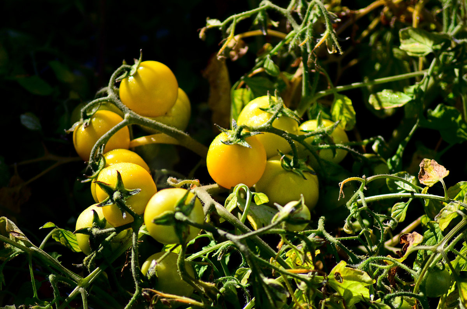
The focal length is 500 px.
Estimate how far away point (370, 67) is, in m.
0.310
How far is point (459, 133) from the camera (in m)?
0.259
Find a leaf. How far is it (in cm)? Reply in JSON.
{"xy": [218, 91], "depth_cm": 30.9}
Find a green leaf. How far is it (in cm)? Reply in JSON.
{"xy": [420, 41], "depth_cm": 27.1}
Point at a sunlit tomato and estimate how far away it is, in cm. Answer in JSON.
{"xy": [287, 185], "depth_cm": 23.5}
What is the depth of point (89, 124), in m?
0.247
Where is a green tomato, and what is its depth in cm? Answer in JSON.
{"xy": [261, 118], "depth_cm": 24.3}
